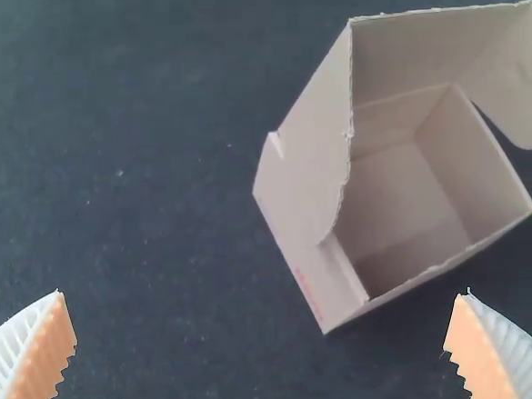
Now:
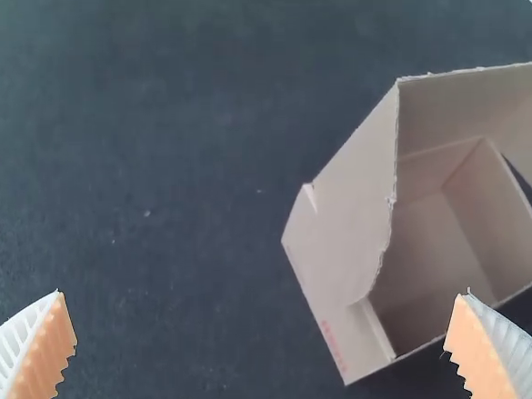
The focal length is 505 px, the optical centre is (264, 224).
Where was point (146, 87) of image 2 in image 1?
[117, 52]
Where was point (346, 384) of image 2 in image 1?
[324, 333]
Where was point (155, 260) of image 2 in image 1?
[130, 217]
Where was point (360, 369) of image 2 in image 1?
[336, 316]
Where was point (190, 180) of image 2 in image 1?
[161, 138]
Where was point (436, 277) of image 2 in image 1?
[410, 224]
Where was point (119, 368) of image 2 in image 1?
[98, 326]
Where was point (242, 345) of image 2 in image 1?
[218, 297]
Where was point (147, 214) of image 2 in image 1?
[120, 173]
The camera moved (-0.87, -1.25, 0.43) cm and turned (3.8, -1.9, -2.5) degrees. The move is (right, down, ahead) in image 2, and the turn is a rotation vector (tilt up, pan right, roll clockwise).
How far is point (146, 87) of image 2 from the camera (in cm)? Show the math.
Match in image 1: (117, 52)
Lens distortion: too large to triangulate
Depth ≈ 45.8 cm
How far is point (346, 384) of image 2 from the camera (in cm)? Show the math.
Match in image 1: (324, 333)
Lens distortion: too large to triangulate
Depth ≈ 36.0 cm
